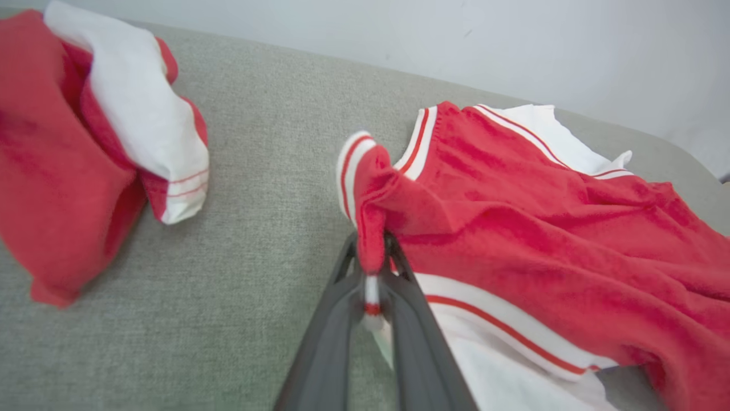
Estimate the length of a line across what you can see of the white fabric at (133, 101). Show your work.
True size: about 2.4 cm
Edge pixels: (106, 117), (167, 81)
Apparent size = sqrt((167 - 106)^2 + (117 - 81)^2) = 71 px
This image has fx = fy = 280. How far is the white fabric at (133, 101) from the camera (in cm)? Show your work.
Depth = focal length * true size / apparent size = 280 * 2.4 / 71 = 9.5 cm
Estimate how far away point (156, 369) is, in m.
0.097
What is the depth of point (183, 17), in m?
0.379
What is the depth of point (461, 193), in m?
0.172
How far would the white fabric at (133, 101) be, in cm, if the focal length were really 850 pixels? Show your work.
Depth = focal length * true size / apparent size = 850 * 2.4 / 71 = 28.7 cm
